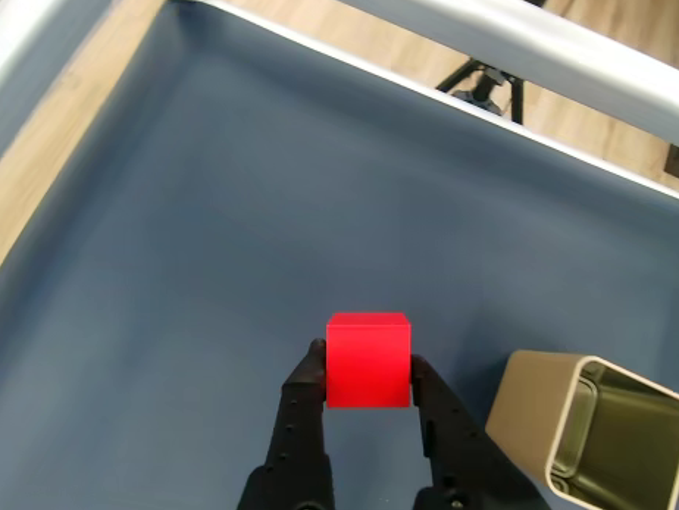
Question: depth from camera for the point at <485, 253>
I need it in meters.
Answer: 0.293 meters from the camera.

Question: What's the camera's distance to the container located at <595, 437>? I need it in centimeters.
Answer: Close to 25.5 centimeters.

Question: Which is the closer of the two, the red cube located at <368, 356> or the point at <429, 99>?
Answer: The red cube located at <368, 356> is closer.

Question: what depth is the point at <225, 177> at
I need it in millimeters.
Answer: The camera is 313 millimeters from the point at <225, 177>.

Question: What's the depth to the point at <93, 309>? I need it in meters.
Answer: Approximately 0.293 meters.

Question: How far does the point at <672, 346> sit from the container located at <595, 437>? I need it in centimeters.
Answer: About 10.6 centimeters apart.

